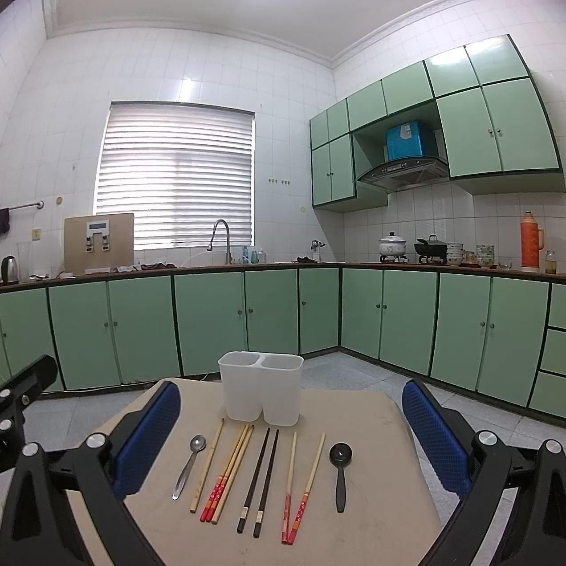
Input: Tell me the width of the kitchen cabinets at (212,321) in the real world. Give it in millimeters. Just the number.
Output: 461
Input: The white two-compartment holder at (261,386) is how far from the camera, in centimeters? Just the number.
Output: 46.9
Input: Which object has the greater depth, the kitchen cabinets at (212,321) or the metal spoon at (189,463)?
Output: kitchen cabinets
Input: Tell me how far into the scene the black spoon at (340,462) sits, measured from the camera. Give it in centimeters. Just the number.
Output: 35.4
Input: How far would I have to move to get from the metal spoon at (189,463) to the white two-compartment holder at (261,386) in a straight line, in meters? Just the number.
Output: 0.187
